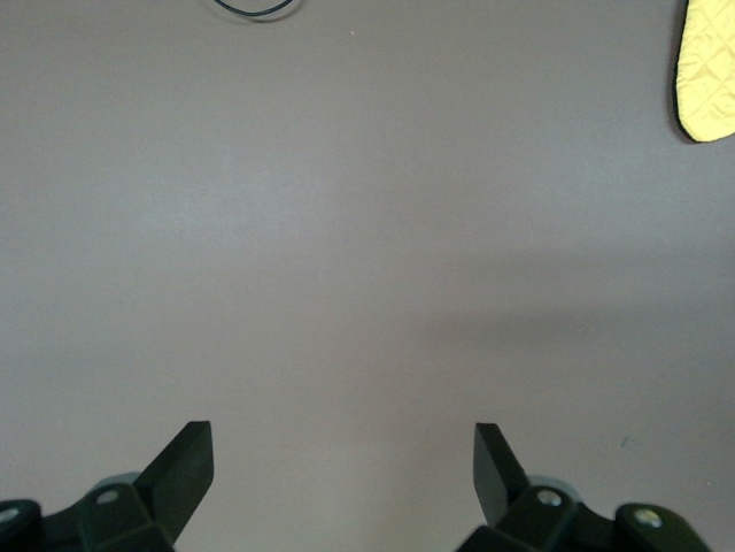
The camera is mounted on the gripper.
I'm wondering how far the spot at pixel (550, 216) is from the spot at pixel (431, 122).
[A] 0.31 m [B] 0.48 m [C] 0.20 m
Answer: C
Distance of the spot at pixel (107, 186) from camera < 0.26 m?
[A] No [B] Yes
Answer: A
So how far away from us is the spot at pixel (688, 309) in this picture?
[A] 1.30 m [B] 2.76 m [C] 0.29 m [D] 0.61 m
Answer: D
So how far away from us is the spot at pixel (148, 505) in this picture?
[A] 0.21 m [B] 0.11 m [C] 0.06 m [D] 0.03 m
Answer: B
Depth reading at the spot at pixel (550, 216)?
[A] 0.98 m [B] 2.65 m [C] 1.61 m [D] 0.60 m
Answer: D
Please report the distance between the lens and the spot at pixel (201, 492).
[A] 0.28 m [B] 0.04 m [C] 0.14 m [D] 0.07 m
Answer: C
At what distance from the camera does the spot at pixel (431, 122) appear?
[A] 0.29 m [B] 0.59 m
Answer: B
Say how far the spot at pixel (688, 309) is from the spot at pixel (486, 31).
[A] 0.75 m [B] 1.93 m [C] 0.47 m [D] 1.20 m
Answer: C
